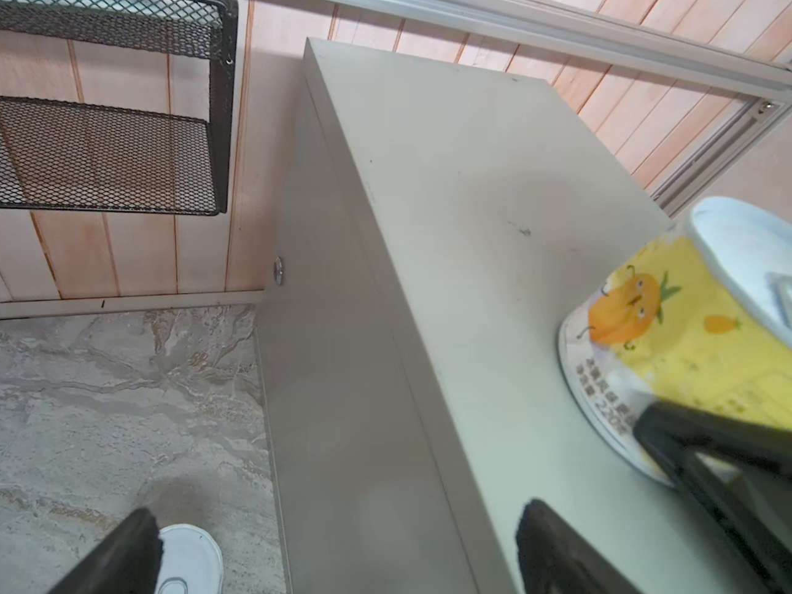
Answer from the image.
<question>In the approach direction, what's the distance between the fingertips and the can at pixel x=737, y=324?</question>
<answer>About 3.3 centimeters.</answer>
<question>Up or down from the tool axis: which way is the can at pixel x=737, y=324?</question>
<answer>Up.</answer>
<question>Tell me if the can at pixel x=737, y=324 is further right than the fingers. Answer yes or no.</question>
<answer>yes</answer>
